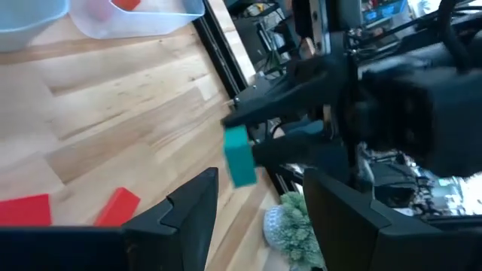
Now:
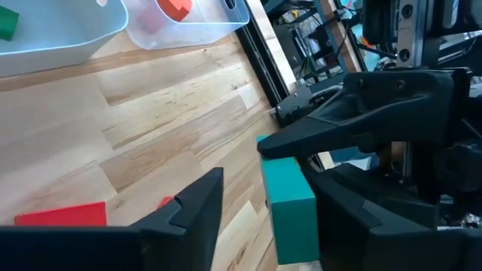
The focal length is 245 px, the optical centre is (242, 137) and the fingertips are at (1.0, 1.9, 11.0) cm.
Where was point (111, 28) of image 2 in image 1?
[50, 15]
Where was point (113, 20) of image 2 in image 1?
[50, 6]
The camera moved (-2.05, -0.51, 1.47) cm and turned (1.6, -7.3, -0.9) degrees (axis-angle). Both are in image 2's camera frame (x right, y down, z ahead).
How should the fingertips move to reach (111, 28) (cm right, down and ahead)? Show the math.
Match in image 1: (50, 15)
Lens distortion: small, but the parallax is too slight for a reliable depth
Depth by eye ~ 24.5 cm
Right of the camera = (x - centre x) * depth / focal length = (111 - 242) * 24.5 / 245 = -13.1 cm
Down from the camera = (y - centre y) * depth / focal length = (28 - 137) * 24.5 / 245 = -10.9 cm
From the fingertips = (right, down, depth) - fingertips = (-13.1, -10.9, 24.5) - (1.0, 1.9, 11.0) = (-14.1, -12.8, 13.5) cm
Is that point where the fingertips would close? no
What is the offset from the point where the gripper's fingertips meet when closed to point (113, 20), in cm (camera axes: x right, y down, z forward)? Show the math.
Match in image 1: (50, 6)
Lens distortion: small, but the parallax is too slight for a reliable depth
Depth by eye ~ 24.4 cm
Right of the camera ~ -13.0 cm
Down from the camera ~ -11.8 cm
From the fingertips = (right, down, depth) - fingertips = (-13.0, -11.8, 24.4) - (1.0, 1.9, 11.0) = (-14.0, -13.7, 13.4) cm
Is that point where the fingertips would close? no
